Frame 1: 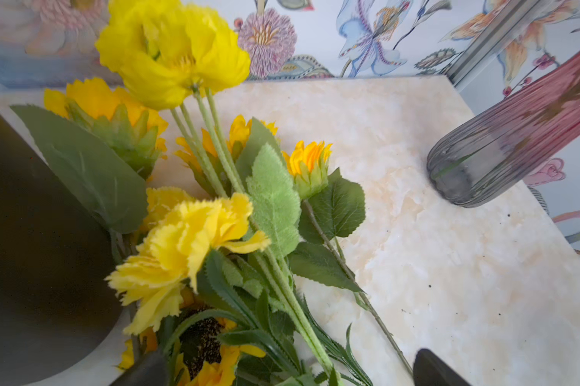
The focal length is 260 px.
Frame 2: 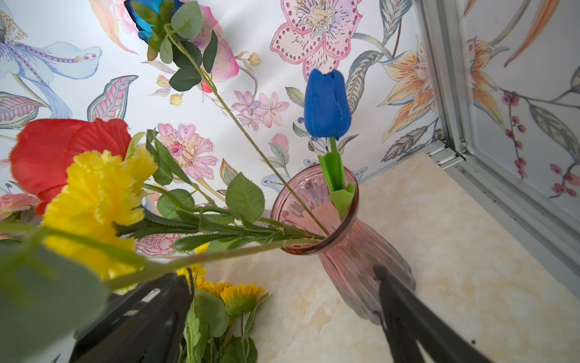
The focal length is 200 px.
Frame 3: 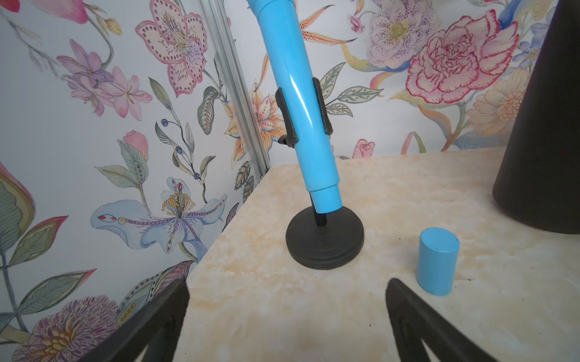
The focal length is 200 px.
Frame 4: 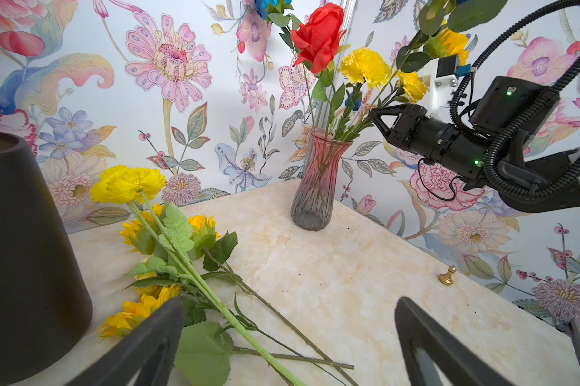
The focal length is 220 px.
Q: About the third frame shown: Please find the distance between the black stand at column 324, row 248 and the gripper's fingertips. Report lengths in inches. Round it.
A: Approximately 7 inches
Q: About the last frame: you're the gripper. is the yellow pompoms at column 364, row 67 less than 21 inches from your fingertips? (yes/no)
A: Yes
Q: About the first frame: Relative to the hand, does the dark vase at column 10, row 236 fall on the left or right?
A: Left
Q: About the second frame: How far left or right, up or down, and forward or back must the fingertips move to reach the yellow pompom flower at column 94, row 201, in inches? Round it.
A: Left by 3 inches, then up by 1 inch, then forward by 1 inch
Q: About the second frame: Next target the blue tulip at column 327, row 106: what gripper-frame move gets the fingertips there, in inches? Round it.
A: Right by 1 inch, then up by 3 inches, then forward by 3 inches
